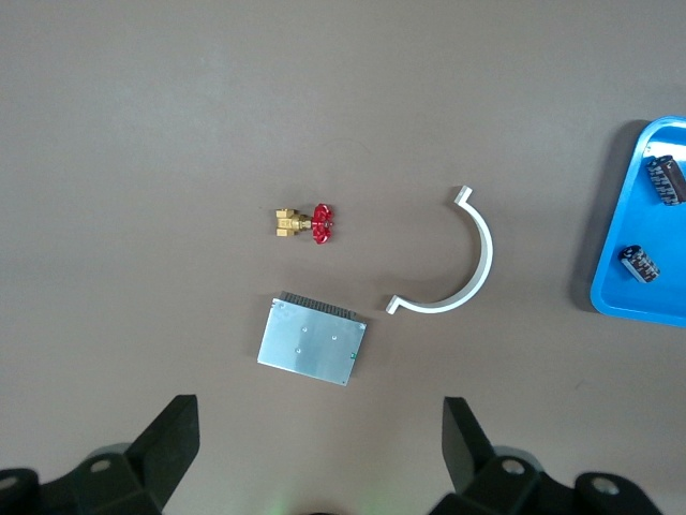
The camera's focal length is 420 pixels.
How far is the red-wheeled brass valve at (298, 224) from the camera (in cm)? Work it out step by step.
True span ≈ 7.2 cm
Edges: (278, 224), (332, 224)
Apparent span = 332 - 278 = 54 px
Depth = focal length × true span / apparent span = 420 × 7.2 / 54 = 56.0 cm
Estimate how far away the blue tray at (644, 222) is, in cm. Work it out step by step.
True span ≈ 24.1 cm
Edges: (638, 138), (638, 319)
Apparent span = 319 - 138 = 181 px
Depth = focal length × true span / apparent span = 420 × 24.1 / 181 = 55.9 cm
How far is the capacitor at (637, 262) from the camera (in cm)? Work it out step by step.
True span ≈ 5.5 cm
Edges: (626, 248), (652, 280)
Apparent span = √((652 - 626)² + (280 - 248)²) = 41 px
Depth = focal length × true span / apparent span = 420 × 5.5 / 41 = 56.3 cm
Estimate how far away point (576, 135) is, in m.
0.540
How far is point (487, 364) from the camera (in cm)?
61.6
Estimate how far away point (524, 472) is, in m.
0.101
